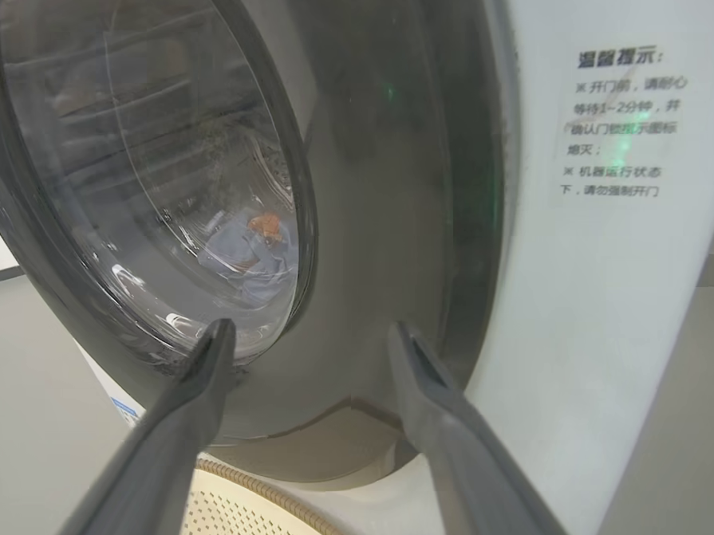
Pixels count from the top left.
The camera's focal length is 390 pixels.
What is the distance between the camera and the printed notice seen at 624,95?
approximately 11.1 cm
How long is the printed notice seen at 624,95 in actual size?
approximately 4.7 cm
